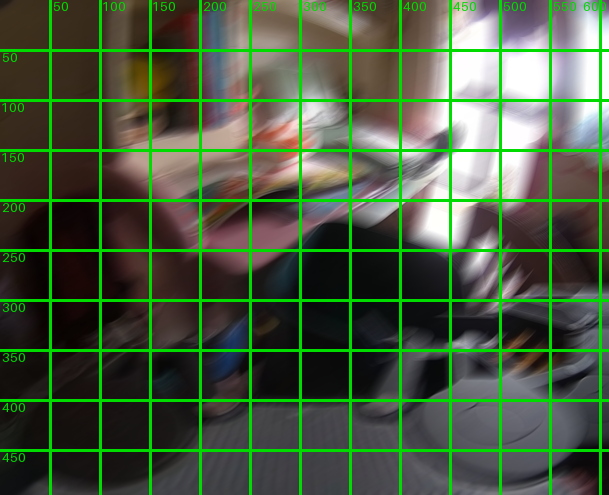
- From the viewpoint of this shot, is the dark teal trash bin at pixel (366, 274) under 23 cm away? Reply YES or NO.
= NO
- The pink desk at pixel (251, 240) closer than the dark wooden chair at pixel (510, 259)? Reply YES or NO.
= YES
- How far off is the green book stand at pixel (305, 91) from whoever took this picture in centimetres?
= 85.6
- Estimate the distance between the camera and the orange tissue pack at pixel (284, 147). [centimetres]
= 52.1
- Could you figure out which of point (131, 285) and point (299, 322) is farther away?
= point (131, 285)
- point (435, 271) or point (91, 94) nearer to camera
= point (435, 271)
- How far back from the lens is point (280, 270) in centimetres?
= 29.3
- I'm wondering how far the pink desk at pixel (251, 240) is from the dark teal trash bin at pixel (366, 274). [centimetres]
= 19.1
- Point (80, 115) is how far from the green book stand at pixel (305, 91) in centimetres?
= 69.9
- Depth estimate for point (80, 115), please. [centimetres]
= 46.8
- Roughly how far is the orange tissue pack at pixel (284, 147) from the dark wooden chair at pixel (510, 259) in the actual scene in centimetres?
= 49.2
